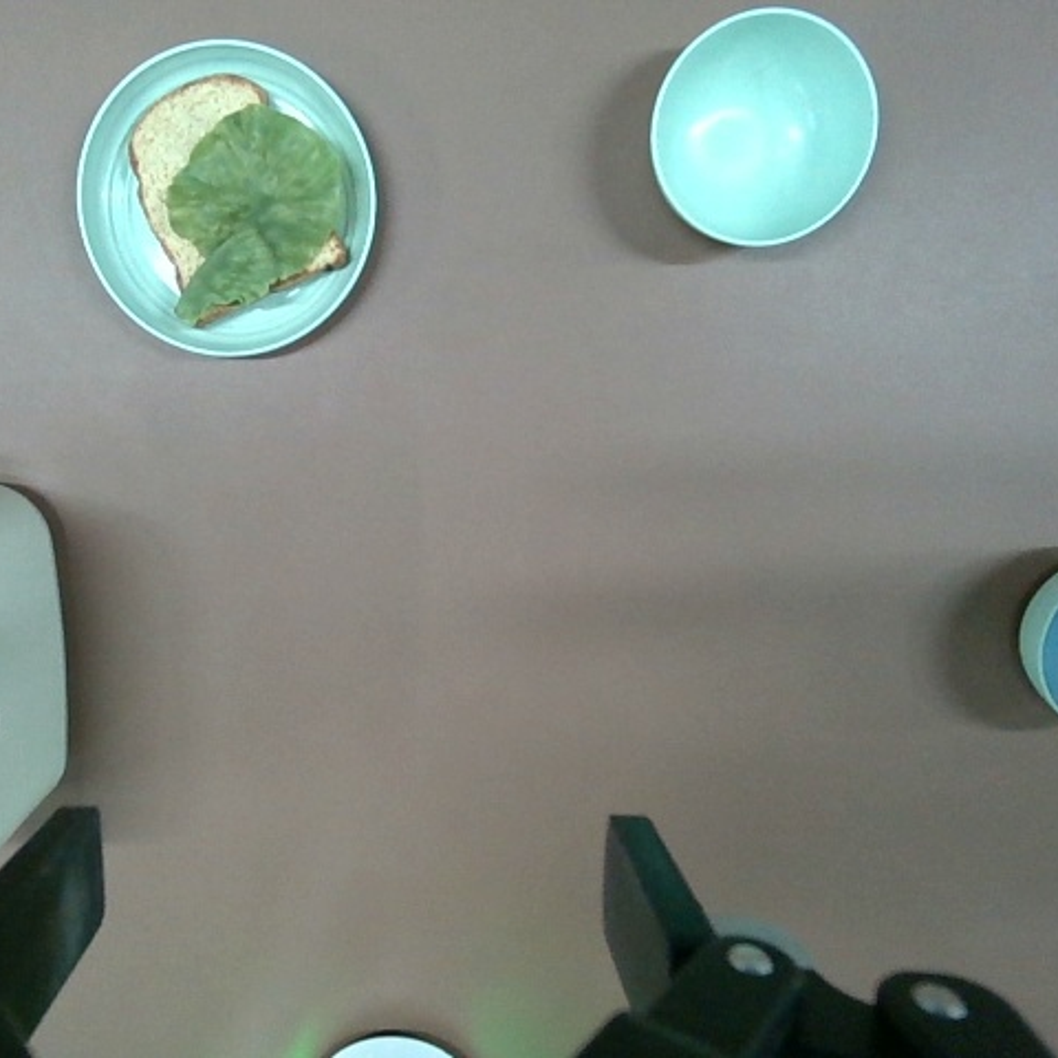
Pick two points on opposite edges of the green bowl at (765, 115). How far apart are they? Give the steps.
Physical size ≈ 13.3 cm
Edge pixels: (653, 127), (876, 127)
Size in pixels = 876 − 653 = 223 px
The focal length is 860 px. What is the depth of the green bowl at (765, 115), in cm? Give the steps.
Depth = focal length × physical size / size in pixels = 860 × 13.3 / 223 = 51.3 cm
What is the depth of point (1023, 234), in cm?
57.1
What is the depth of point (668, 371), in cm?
59.7
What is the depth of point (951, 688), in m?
0.634
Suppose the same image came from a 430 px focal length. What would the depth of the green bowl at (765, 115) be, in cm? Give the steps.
Depth = focal length × physical size / size in pixels = 430 × 13.3 / 223 = 25.6 cm
